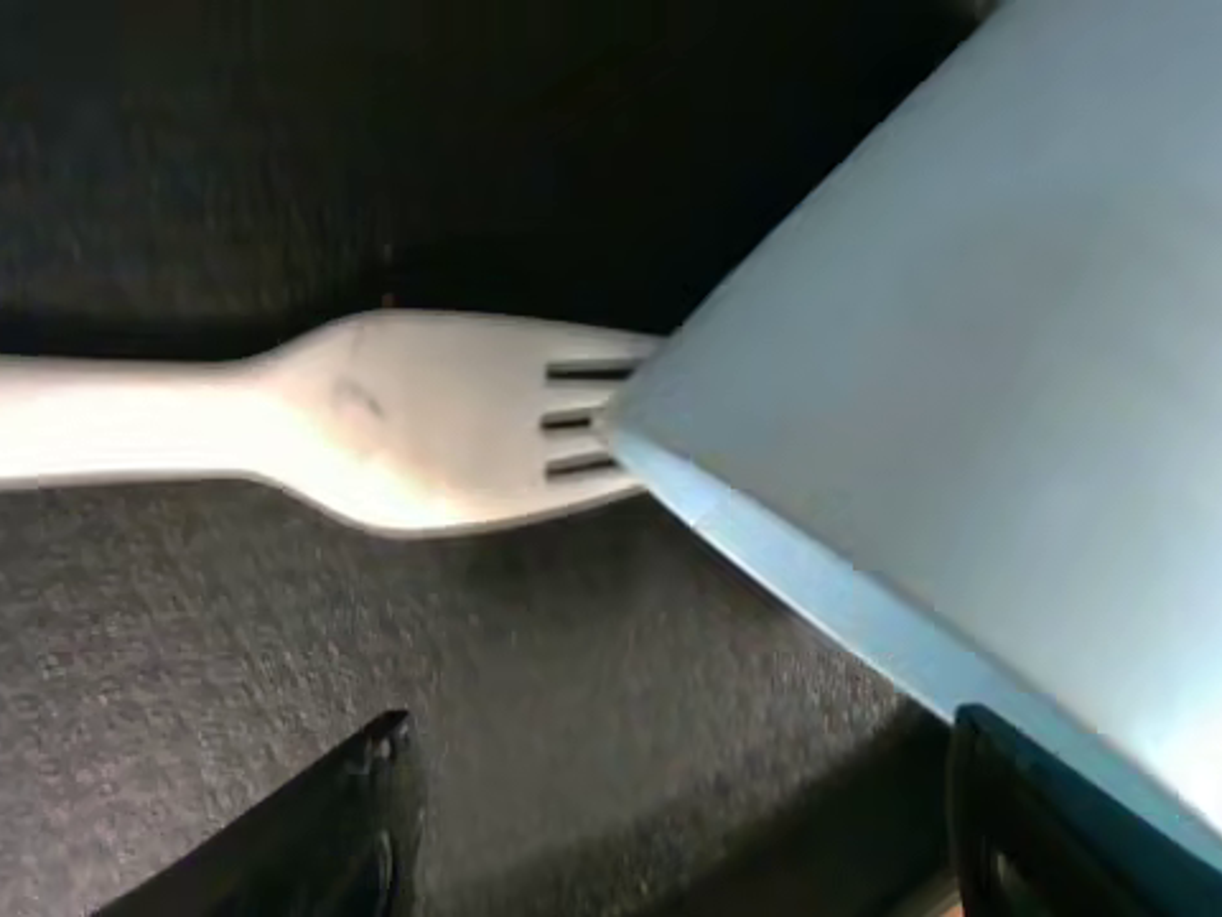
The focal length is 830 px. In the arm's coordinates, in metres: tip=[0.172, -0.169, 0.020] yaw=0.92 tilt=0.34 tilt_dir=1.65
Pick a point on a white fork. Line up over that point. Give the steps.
White fork: at (258, 419)
Going straight down, the gripper lands at: (632, 639)
Gap right in the picture ≈ -0.046 m
Gap up in the picture ≈ 0.037 m
Picture right, in the arm's axes = (cos(yaw), sin(yaw)) = (cos(0.92), sin(0.92)) = (0.606, 0.796)
Picture up, in the arm's axes = (-sin(yaw), cos(yaw)) = (-0.796, 0.606)
Move = gap right × picture right + gap up × picture up = -0.046 × (0.606, 0.796) + 0.037 × (-0.796, 0.606) = (-0.057, -0.014) m
New position = tip + move = (0.172, -0.169) + (-0.057, -0.014) = (0.115, -0.183) m
Distance to move = √((-0.057)² + (-0.014)²) = 0.059 m
Lined up before the move (within 0.02 m)? 0.059 ≥ 0.02, so no
